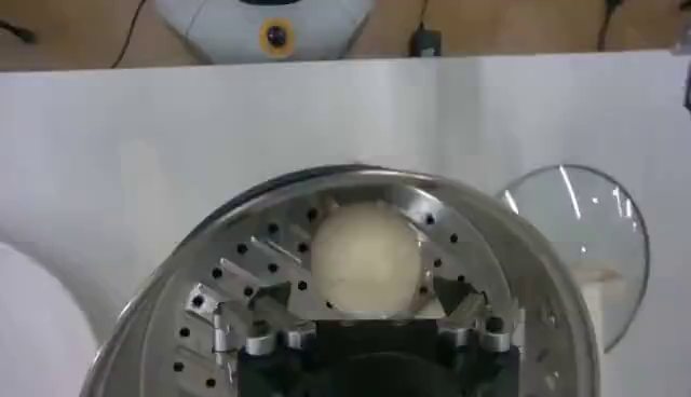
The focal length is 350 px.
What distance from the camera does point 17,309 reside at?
1.089ft

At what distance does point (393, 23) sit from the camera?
1.140m

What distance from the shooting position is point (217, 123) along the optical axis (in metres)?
0.370

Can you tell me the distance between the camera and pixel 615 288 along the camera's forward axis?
1.307ft

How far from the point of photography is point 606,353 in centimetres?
49.6

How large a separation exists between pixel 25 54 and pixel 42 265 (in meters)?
1.009

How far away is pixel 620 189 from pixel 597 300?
188 mm

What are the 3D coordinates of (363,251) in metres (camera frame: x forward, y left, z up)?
(0.212, -0.009, -0.029)

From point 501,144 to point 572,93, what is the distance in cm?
12.5

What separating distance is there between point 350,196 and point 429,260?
0.260 ft

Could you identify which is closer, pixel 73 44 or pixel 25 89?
pixel 25 89

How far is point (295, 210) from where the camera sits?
239 mm

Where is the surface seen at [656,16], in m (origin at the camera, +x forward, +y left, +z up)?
(1.339, -1.185, 0.717)

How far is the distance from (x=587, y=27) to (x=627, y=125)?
1.092 metres

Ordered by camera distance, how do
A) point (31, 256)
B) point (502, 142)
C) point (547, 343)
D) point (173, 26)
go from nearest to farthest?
point (547, 343) < point (31, 256) < point (502, 142) < point (173, 26)

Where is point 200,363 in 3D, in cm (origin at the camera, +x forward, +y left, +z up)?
(23.9, 10.1, -10.9)

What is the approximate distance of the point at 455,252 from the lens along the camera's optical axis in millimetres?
270

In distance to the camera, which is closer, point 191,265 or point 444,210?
point 191,265

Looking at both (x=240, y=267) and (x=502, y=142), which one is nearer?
(x=240, y=267)

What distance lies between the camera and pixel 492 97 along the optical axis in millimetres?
434

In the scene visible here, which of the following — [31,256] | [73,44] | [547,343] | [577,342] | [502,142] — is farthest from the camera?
[73,44]

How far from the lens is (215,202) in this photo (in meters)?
0.375

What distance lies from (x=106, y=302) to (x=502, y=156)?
480mm
